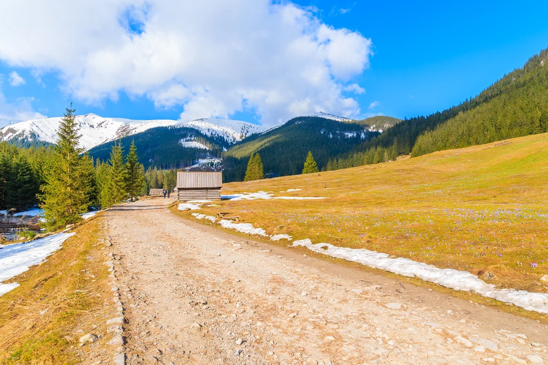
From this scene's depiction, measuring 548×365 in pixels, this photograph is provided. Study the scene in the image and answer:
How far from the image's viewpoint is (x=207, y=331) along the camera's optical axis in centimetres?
575

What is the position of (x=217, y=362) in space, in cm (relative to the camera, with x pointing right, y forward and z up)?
(-107, 465, -338)

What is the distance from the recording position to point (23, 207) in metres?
68.4

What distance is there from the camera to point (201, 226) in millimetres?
24219

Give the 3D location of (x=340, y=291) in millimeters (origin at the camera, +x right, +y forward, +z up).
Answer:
(2174, 8086, -3570)

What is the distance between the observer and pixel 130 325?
575cm

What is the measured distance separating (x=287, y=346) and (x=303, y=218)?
18736 mm

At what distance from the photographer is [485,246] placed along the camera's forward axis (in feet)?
39.0

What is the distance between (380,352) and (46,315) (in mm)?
7923

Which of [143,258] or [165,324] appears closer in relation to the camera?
[165,324]

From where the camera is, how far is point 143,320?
6078mm

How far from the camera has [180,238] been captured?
17.6 meters

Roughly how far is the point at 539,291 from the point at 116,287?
42.6 ft

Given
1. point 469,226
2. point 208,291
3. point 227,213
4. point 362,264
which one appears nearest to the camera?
point 208,291

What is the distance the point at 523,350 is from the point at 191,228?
21392 mm

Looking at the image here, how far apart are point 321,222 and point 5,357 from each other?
18334mm

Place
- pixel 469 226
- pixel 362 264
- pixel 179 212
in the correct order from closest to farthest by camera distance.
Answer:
1. pixel 362 264
2. pixel 469 226
3. pixel 179 212

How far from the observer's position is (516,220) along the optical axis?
16031 mm

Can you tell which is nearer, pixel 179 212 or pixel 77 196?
pixel 77 196

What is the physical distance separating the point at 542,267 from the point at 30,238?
37.3m

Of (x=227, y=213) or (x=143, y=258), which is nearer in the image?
(x=143, y=258)

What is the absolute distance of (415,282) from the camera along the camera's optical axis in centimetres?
898

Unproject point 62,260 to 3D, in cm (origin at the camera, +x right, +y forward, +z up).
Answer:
(-1087, 1273, -403)
